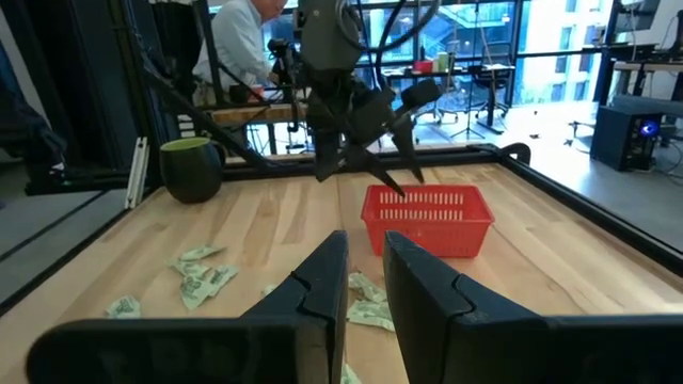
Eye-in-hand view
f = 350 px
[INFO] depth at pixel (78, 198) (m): 2.99
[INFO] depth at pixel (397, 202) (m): 0.50
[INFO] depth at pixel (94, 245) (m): 0.50
